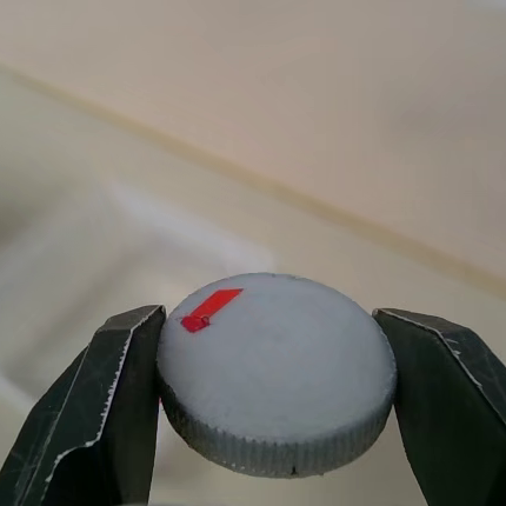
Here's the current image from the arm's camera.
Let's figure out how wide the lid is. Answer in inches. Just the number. 1.7
